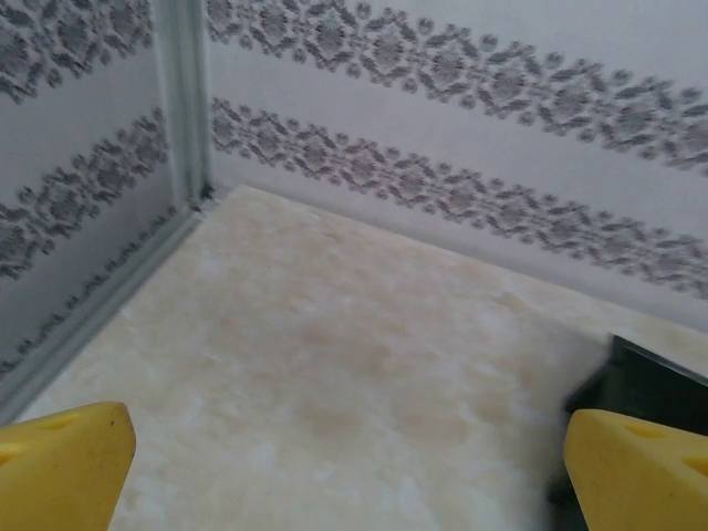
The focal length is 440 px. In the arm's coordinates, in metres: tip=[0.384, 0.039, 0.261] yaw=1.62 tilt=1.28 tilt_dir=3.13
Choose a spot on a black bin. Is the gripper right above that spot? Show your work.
Black bin: at (653, 382)
Going straight down, the gripper lands: below the image
Gap right in the image ≈ 0.297 m
Gap up in the image ≈ 0.159 m
Image right, in the arm's axes = (cos(yaw), sin(yaw)) = (cos(1.62), sin(1.62)) = (-0.049, 0.999)
Image up, in the arm's axes = (-sin(yaw), cos(yaw)) = (-0.999, -0.049)
Move = gap right · image right + gap up · image up = 0.297 · (-0.049, 0.999) + 0.159 · (-0.999, -0.049) = (-0.173, 0.289) m
Goal = tip + move = (0.384, 0.039) + (-0.173, 0.289) = (0.211, 0.328) m
Distance to move = √((-0.173)² + 0.289²) = 0.337 m
Lined up (within 0.02 m)? 0.337 ≥ 0.02, so no
